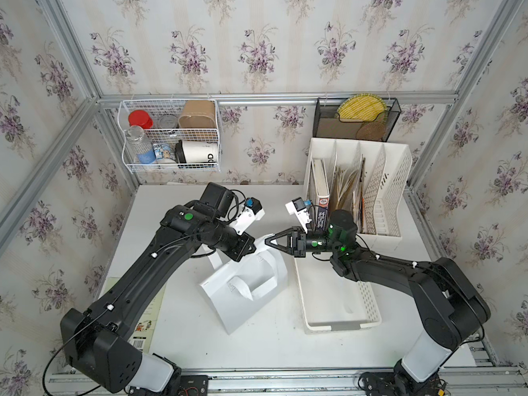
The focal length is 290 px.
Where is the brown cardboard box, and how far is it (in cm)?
(195, 114), 88.8 cm
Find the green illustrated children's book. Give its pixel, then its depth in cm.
(145, 323), 85.6 cm
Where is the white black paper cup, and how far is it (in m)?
(185, 152), 0.928 m
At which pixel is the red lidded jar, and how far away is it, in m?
(138, 117), 0.932 m
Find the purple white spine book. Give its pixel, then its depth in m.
(320, 175), 0.908 m
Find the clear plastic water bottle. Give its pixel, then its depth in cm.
(142, 146), 93.2 cm
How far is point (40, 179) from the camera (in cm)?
69.6
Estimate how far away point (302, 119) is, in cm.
106.1
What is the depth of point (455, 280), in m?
0.496
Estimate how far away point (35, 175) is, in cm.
70.2
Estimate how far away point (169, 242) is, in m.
0.492
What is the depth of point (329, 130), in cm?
96.8
